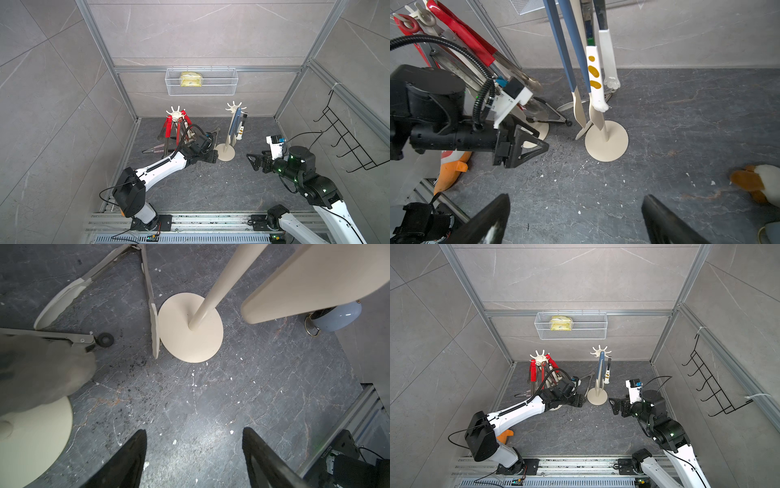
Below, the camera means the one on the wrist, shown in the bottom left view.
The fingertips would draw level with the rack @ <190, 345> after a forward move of 18.7cm.
